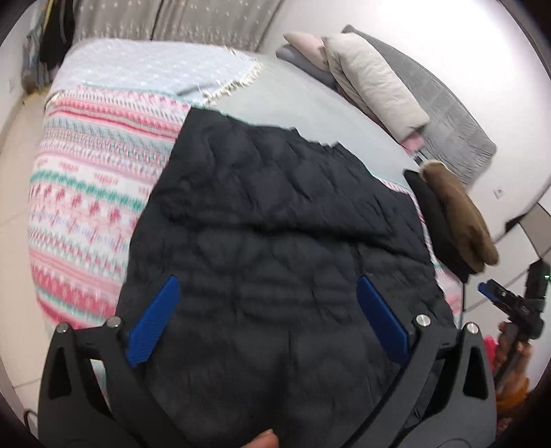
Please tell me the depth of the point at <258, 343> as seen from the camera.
0.169 meters.
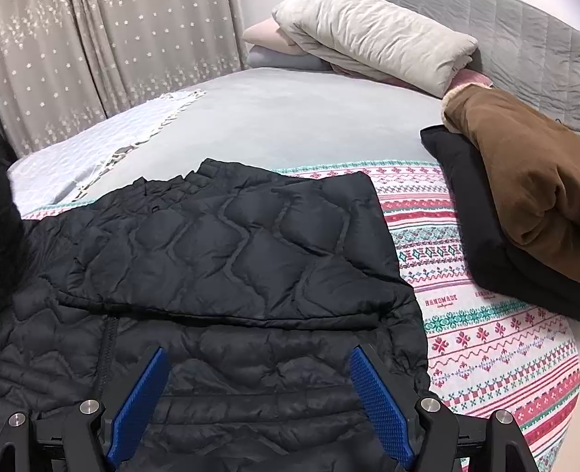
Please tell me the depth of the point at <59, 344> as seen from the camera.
0.203 meters.
